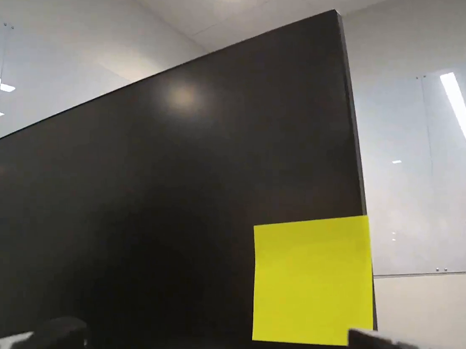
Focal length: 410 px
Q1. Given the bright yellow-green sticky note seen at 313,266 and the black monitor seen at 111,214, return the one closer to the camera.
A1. The bright yellow-green sticky note

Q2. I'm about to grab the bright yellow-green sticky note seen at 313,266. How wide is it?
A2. Around 7.4 centimetres

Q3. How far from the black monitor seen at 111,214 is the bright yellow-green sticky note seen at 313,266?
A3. Around 18.2 centimetres

